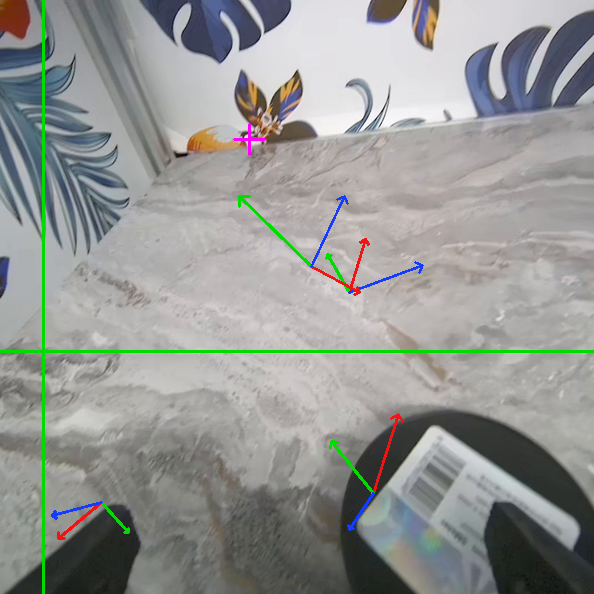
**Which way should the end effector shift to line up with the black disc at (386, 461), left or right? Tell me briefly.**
Right, that's it.

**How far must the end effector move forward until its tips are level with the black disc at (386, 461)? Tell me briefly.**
I'd say 4 centimetres.

